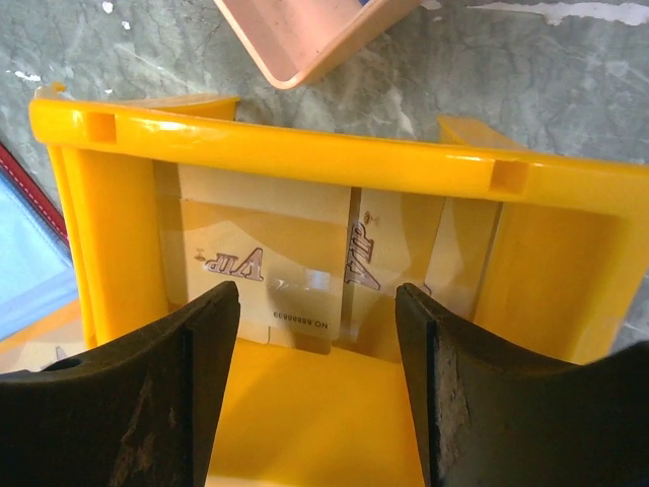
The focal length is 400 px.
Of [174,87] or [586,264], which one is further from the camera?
[174,87]

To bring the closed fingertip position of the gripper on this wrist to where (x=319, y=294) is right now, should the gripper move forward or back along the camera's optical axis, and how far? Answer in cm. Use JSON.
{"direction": "forward", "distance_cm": 2.1}

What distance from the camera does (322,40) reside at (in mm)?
143

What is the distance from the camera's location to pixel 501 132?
0.152 m

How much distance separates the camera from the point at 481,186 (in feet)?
0.271

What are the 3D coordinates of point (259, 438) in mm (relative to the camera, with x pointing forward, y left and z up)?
(137, 25, -69)

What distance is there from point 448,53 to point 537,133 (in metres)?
0.046

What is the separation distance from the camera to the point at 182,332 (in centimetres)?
9.6

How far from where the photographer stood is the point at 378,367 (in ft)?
0.576

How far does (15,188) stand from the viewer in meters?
0.177

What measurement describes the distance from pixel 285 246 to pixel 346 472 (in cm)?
8.5

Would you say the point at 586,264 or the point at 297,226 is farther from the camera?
the point at 297,226

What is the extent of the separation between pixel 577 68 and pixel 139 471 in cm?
17.3

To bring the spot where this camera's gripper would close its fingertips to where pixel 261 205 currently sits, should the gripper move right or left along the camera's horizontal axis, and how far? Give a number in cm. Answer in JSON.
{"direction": "left", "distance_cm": 2.5}

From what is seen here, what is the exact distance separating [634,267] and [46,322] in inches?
9.71

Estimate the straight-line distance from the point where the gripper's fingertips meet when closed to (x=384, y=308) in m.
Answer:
0.037

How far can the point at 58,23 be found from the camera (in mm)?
154

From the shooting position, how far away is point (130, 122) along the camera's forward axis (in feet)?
0.280

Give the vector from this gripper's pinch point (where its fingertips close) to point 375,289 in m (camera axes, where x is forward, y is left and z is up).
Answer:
(0.020, -0.022, -0.004)

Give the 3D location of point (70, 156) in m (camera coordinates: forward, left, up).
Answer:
(0.118, 0.078, 0.025)

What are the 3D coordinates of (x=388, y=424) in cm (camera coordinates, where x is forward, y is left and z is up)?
(14.7, -2.1, -6.8)

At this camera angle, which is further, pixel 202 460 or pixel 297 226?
pixel 297 226

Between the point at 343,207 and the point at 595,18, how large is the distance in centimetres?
10.8

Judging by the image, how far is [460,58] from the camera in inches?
5.64

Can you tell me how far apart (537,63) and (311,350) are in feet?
0.479
